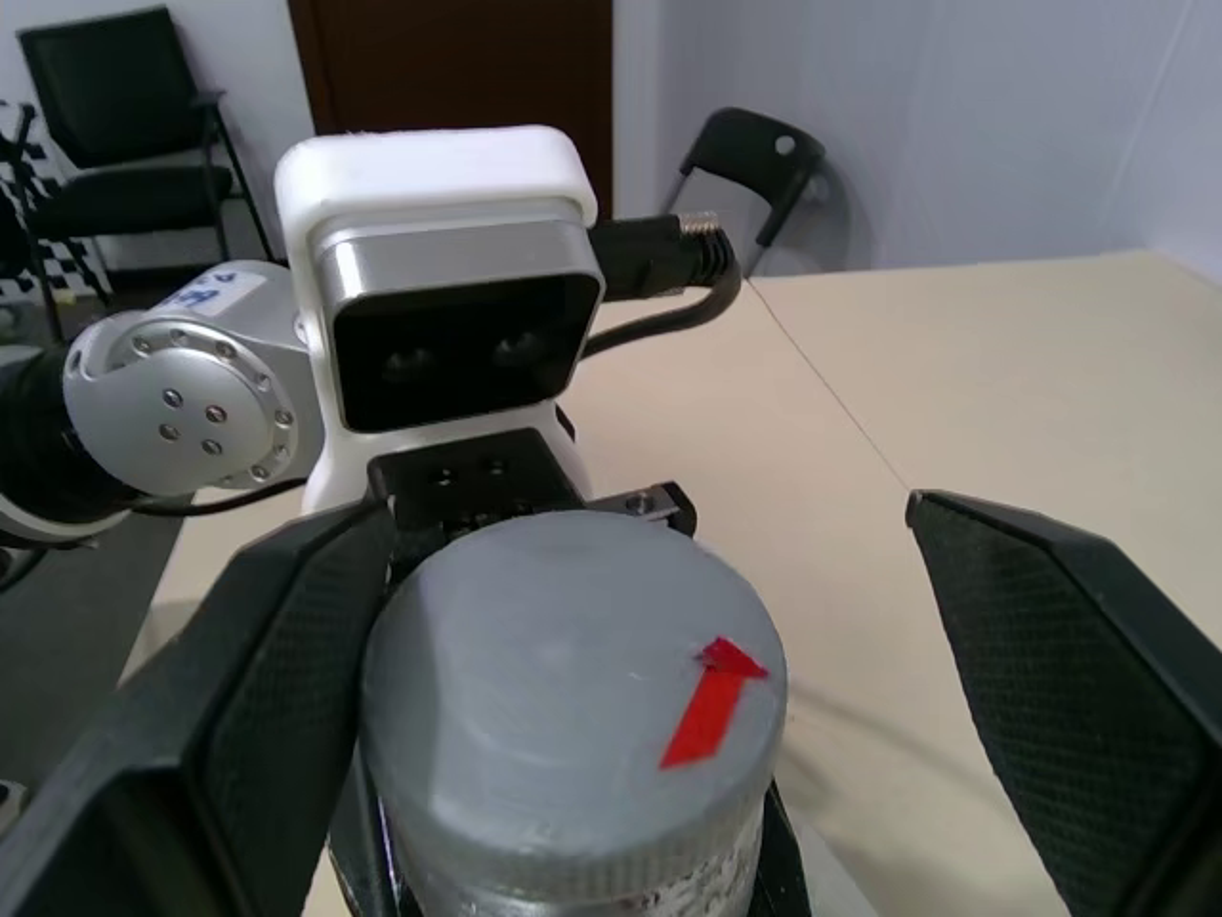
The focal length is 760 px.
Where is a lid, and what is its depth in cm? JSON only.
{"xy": [564, 707], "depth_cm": 7.3}
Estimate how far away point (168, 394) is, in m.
0.20
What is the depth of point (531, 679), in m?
0.07
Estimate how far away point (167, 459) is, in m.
0.21
